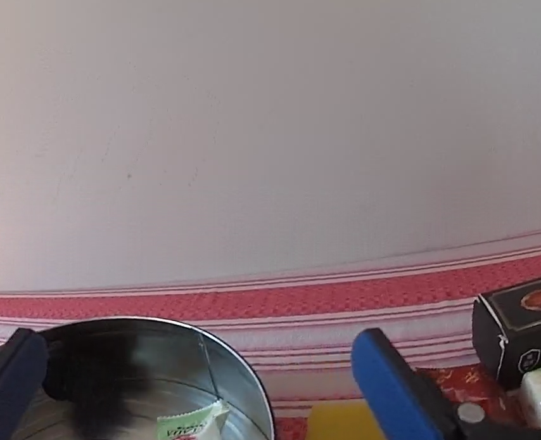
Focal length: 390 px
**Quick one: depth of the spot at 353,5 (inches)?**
About 12.8 in.

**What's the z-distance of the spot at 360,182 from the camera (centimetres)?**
About 39.4 cm from the camera.

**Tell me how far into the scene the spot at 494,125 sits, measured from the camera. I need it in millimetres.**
Roughly 356 mm from the viewpoint.

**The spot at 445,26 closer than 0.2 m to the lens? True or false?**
False.

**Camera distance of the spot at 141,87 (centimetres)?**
It's roughly 37.3 cm from the lens.

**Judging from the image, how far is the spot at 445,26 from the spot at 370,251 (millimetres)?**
I get 252 mm.

